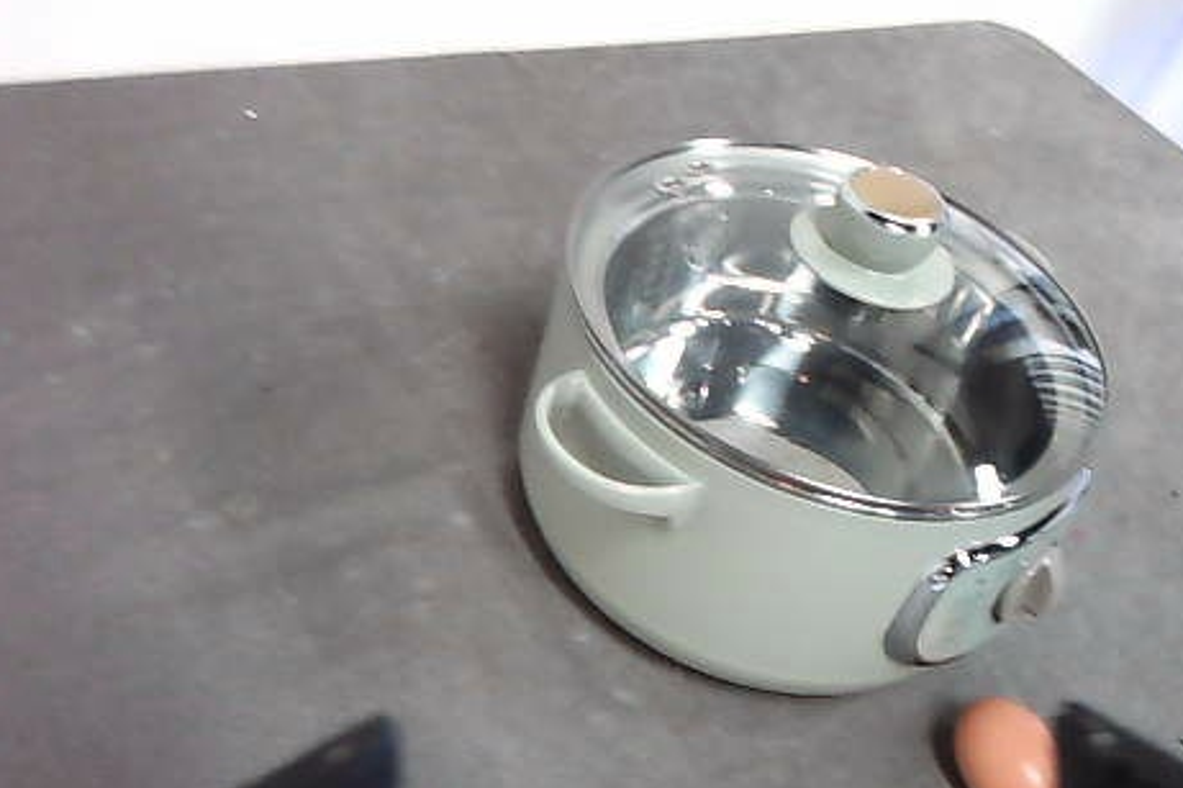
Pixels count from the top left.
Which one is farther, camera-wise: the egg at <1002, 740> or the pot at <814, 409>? the pot
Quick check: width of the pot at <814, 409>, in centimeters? about 22.5cm
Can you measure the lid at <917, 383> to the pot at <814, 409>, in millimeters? about 54mm
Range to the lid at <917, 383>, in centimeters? about 59.2cm
